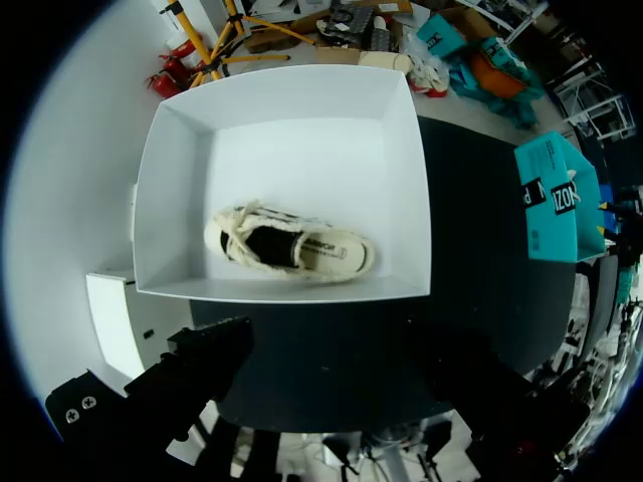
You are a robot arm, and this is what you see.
Give me the range from the camera to the white box @ 403,152. Maybe 25.4cm.
In this picture, how far from the camera is point 359,101? Looks like 28.6cm.
Determine whether point 168,135 is positioned farther from the camera than point 462,288. No
From this vantage point, how far off is point 430,242? Depth: 20.5cm.
I want to know how far point 204,213 is from the camera. Around 33.7cm.
